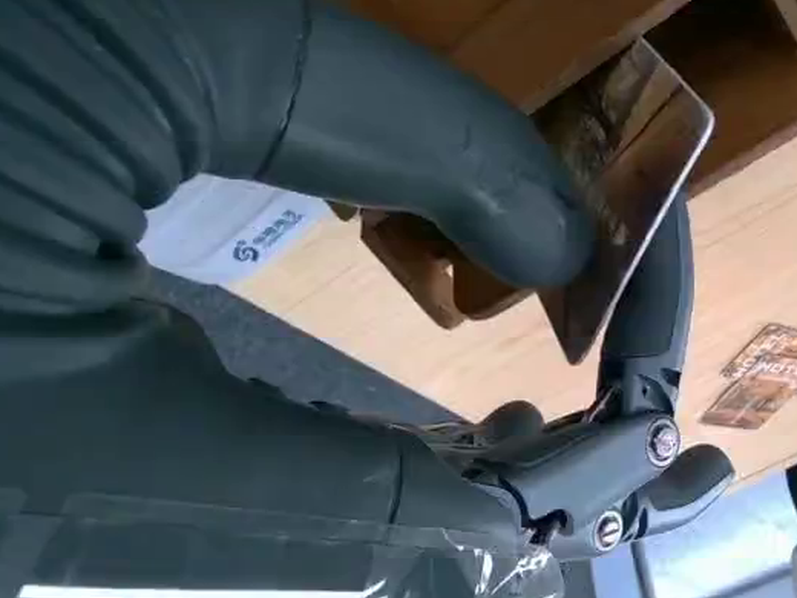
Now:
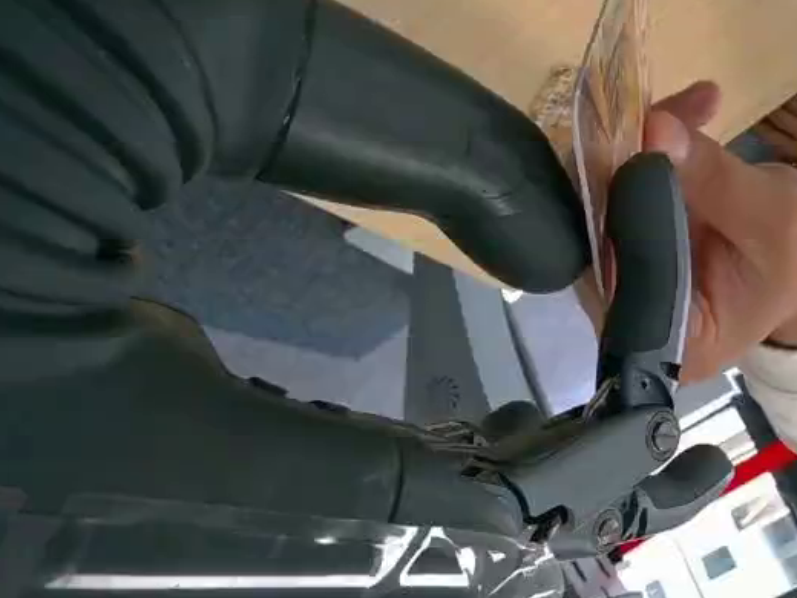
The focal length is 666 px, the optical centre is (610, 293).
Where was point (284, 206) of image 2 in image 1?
hidden
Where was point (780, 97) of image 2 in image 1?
out of view
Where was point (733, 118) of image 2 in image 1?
out of view
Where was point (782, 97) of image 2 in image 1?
out of view
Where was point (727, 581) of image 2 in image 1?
out of view
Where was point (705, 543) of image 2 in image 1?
out of view
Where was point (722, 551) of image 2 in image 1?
out of view
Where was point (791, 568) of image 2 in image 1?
out of view
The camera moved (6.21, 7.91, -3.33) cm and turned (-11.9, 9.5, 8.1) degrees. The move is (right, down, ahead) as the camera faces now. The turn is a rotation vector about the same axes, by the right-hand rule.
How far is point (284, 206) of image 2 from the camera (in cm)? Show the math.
In image 1: hidden, so can't triangulate
Depth ≈ 146.8 cm
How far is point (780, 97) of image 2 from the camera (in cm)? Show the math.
In image 1: out of view, so can't triangulate
Depth ≈ 58.7 cm
